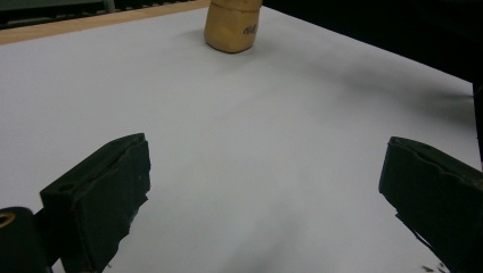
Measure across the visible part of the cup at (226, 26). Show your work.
Physical span ≈ 7.6 cm
Opposite edges: (205, 26), (258, 26)
Apparent span = 258 - 205 = 53 px
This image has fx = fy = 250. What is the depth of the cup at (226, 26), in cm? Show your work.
Distance = focal length · physical span / apparent span = 250 · 7.6 / 53 = 35.8 cm
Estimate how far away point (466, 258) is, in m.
0.063
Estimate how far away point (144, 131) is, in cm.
21.6
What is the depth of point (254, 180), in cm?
19.6
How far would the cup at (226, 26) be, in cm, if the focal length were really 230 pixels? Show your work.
Distance = focal length · physical span / apparent span = 230 · 7.6 / 53 = 33.0 cm
